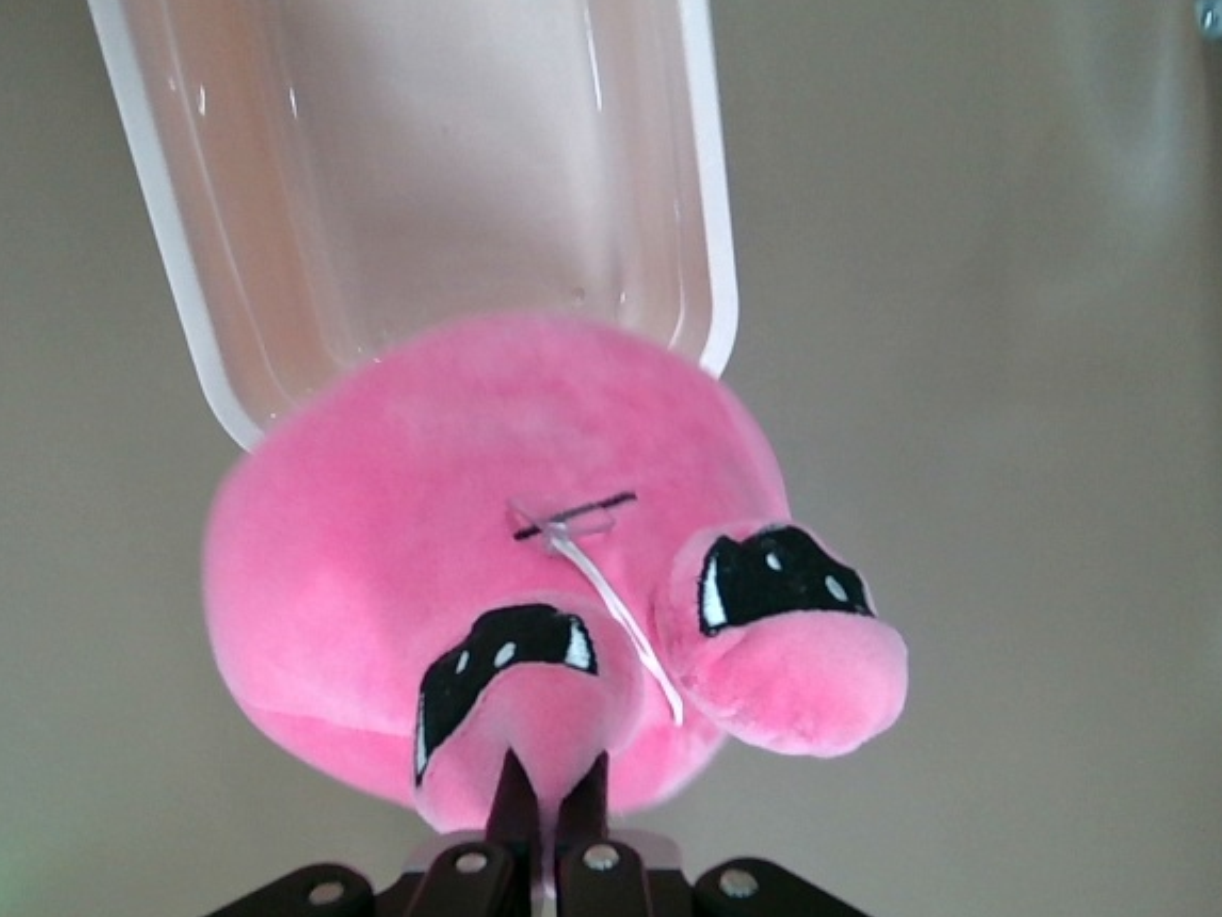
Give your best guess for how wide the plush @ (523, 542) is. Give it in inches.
5.9 in.

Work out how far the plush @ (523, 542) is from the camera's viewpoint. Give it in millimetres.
196 mm.

